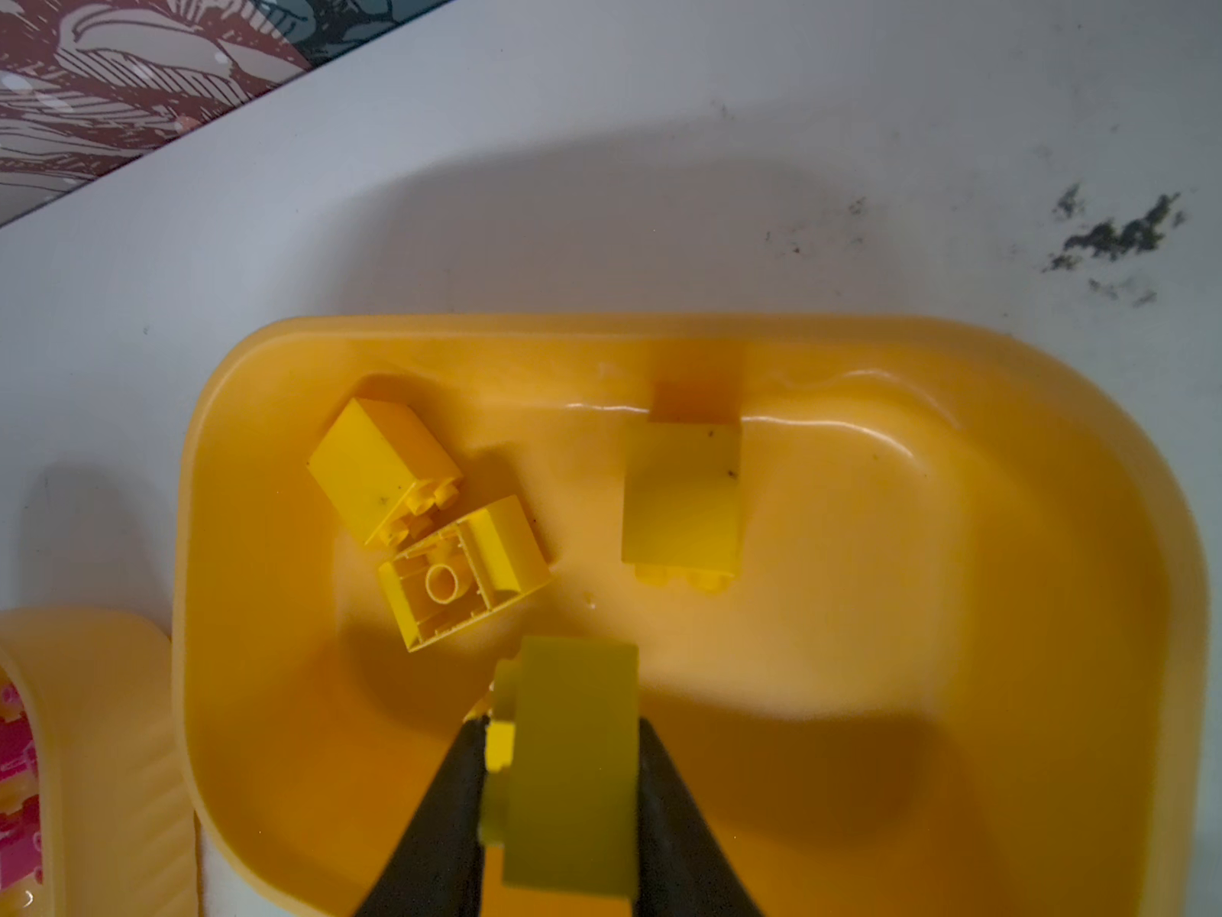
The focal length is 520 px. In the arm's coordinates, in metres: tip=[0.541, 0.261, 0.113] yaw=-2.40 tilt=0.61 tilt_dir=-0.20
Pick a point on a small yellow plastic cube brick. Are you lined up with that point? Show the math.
Small yellow plastic cube brick: pixel (383, 469)
Where the gripper would land if lowered straight down: (551, 744)
Gap right in the picture: about -0.084 m
Gap up in the picture: about 0.046 m
Picture right, in the arm's axes = (cos(yaw), sin(yaw)) = (cos(-2.40), sin(-2.40)) = (-0.737, -0.675)
Picture up, in the arm's axes = (-sin(yaw), cos(yaw)) = (0.675, -0.737)
Move = gap right * picture right + gap up * picture up = -0.084 * (-0.737, -0.675) + 0.046 * (0.675, -0.737) = (0.093, 0.023) m
New position = tip + move = (0.541, 0.261) + (0.093, 0.023) = (0.634, 0.284) m
Length of the move = sqrt(0.093^2 + 0.023^2) = 0.096 m
Lined up (within 0.02 m)? 0.096 >= 0.02, so no
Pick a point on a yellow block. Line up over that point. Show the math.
Yellow block: pixel (560, 807)
Where the gripper would land if lowered straight down: (551, 744)
Gap right in the picture: about 0.009 m
Gap up in the picture: about 0.001 m
Picture right, in the arm's axes = (cos(yaw), sin(yaw)) = (cos(-2.40), sin(-2.40)) = (-0.737, -0.675)
Picture up, in the arm's axes = (-sin(yaw), cos(yaw)) = (0.675, -0.737)
Move = gap right * picture right + gap up * picture up = 0.009 * (-0.737, -0.675) + 0.001 * (0.675, -0.737) = (-0.006, -0.007) m
New position = tip + move = (0.541, 0.261) + (-0.006, -0.007) = (0.535, 0.254) m
Length of the move = sqrt((-0.006)^2 + (-0.007)^2) = 0.009 m
Lined up already (within 0.02 m)? 0.009 < 0.02, so yes
